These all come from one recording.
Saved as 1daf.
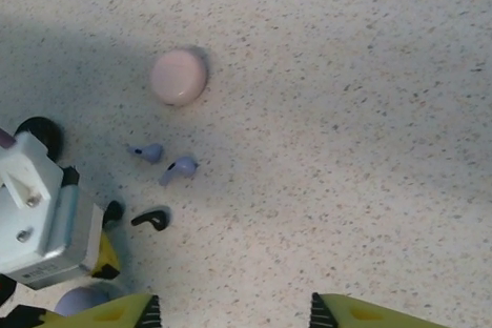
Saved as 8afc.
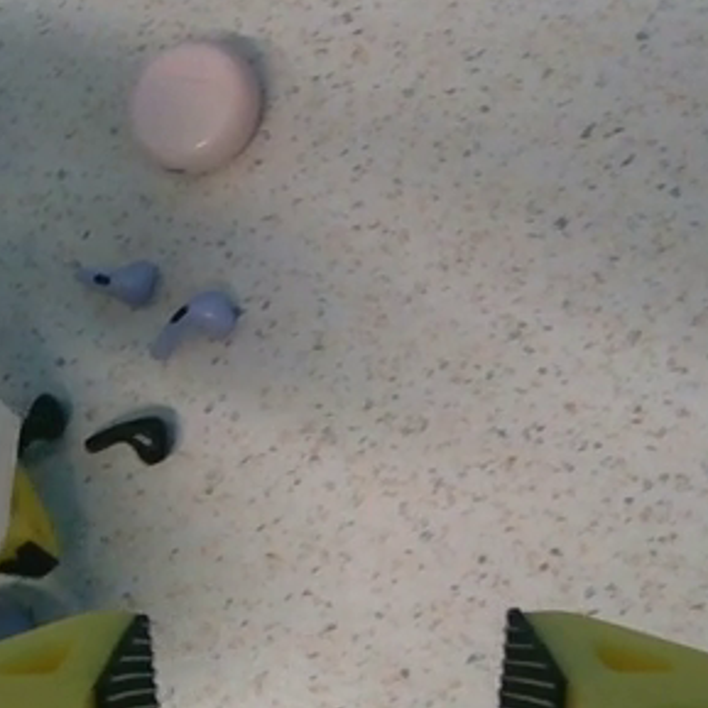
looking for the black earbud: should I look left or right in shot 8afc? left
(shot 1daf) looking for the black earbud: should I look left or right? left
